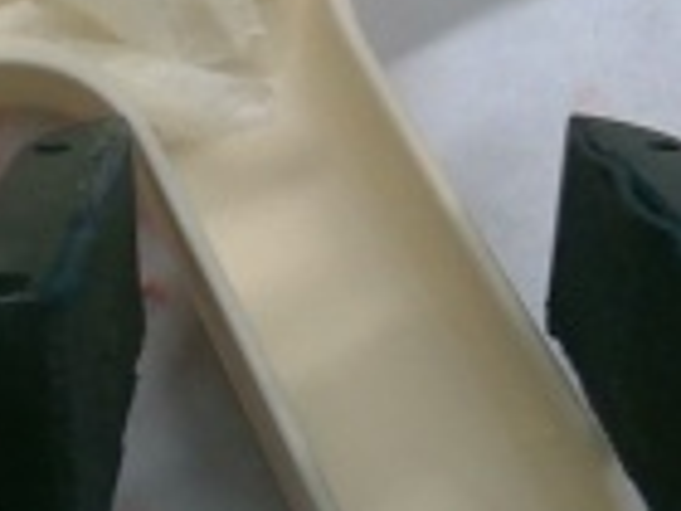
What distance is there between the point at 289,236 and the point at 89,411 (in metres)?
0.044

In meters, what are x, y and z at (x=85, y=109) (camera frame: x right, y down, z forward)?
(-0.027, -0.015, 0.111)

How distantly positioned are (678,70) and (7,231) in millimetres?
87

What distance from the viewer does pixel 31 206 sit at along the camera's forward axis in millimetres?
86

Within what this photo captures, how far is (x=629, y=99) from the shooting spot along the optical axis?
0.131 metres

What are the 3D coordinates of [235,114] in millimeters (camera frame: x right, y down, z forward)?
(-12, -16, 122)

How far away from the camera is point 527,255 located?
4.90 inches

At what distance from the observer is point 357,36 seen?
12.1 centimetres

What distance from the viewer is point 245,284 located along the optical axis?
119 millimetres

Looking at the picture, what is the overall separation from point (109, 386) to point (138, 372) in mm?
26

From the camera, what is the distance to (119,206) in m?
0.093

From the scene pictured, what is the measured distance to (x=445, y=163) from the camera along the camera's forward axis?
12.6 centimetres

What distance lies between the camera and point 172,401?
0.115 m

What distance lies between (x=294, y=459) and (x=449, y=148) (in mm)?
42

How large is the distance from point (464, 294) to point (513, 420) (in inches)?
0.60

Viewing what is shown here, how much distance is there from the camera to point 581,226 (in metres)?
0.103

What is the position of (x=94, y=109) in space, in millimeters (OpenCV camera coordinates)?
(-25, -15, 108)
